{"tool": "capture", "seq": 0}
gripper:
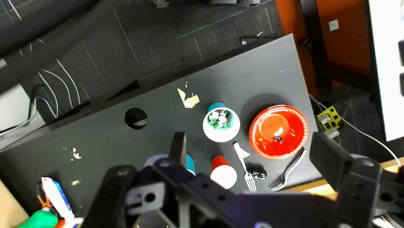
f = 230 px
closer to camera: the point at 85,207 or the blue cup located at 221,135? The blue cup located at 221,135 is nearer.
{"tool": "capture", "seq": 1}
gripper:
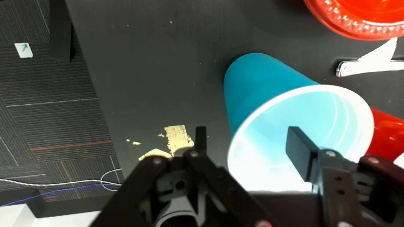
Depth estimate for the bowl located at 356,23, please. Looks like 19 centimetres.
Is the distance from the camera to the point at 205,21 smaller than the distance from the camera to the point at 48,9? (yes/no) Yes
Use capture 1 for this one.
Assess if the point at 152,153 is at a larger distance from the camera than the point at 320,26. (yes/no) Yes
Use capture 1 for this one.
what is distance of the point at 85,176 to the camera Around 123 centimetres.
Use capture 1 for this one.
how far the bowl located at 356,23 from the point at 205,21 Best guess: 13 centimetres.
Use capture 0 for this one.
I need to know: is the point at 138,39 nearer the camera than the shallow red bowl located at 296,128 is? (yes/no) No
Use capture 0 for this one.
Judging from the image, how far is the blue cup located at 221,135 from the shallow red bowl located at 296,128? I'd say 25 centimetres.
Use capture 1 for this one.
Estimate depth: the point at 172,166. 12 centimetres, roughly.
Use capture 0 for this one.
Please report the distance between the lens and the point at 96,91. It's about 141 centimetres away.
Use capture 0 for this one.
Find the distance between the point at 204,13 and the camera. Roughly 131 centimetres from the viewpoint.
